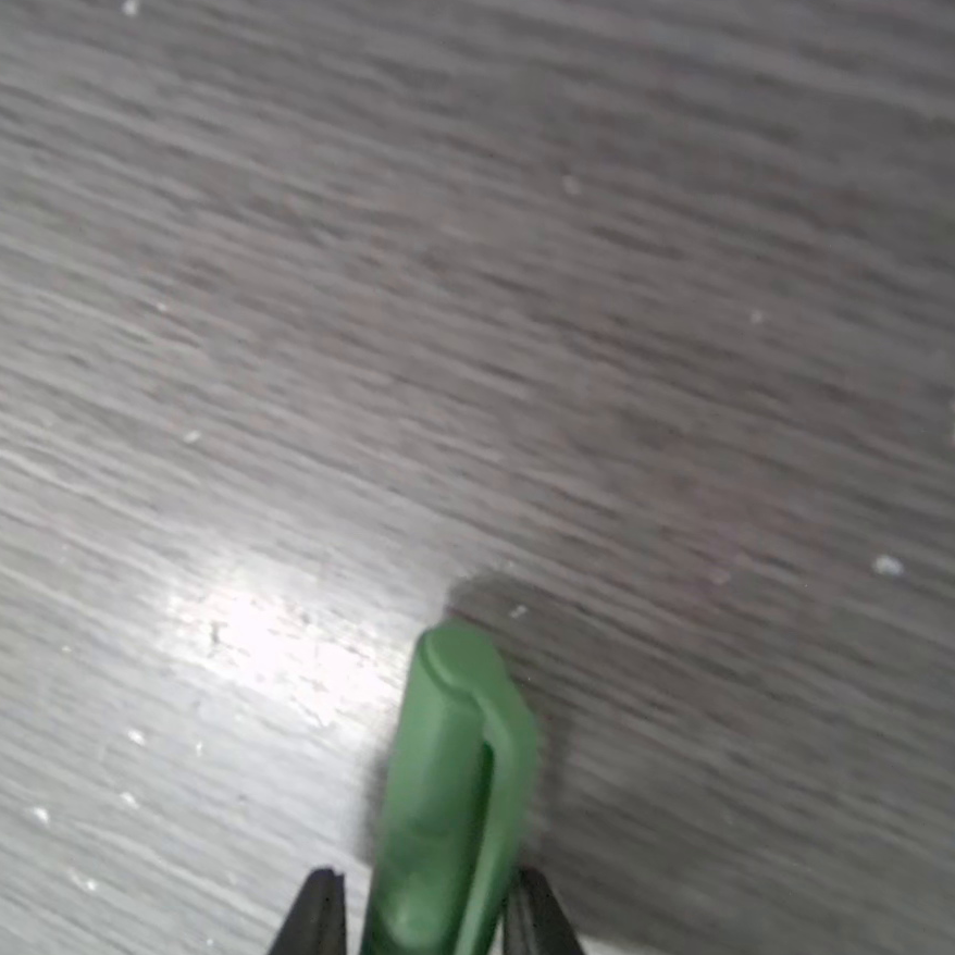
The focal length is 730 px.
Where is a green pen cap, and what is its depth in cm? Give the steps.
Position in the image: (464, 758)
Endpoints: (379, 844), (511, 873)
Size in pixels = √((511 - 379)² + (873 - 844)²) = 135 px
Real size ≈ 1.6 cm
Distance from the camera = focal length × real size / size in pixels = 730 × 1.6 / 135 = 8.7 cm
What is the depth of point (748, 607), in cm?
8.2
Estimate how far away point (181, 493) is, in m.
0.10
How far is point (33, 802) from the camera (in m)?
0.12
